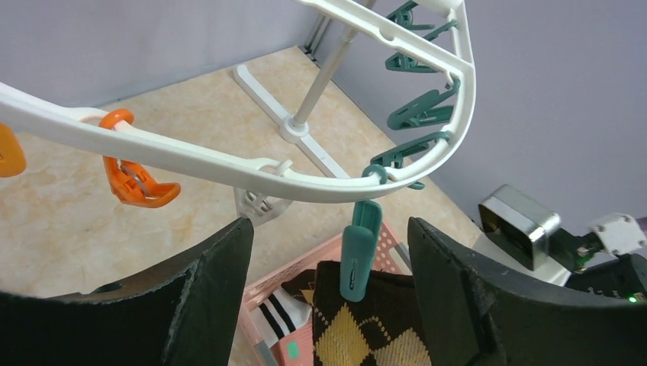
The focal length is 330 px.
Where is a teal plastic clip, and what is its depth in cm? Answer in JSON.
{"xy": [360, 234], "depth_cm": 17.0}
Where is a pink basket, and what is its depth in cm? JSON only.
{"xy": [272, 278], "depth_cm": 45.5}
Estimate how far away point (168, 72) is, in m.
0.617
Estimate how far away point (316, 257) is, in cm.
54.3
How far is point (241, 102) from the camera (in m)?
0.687
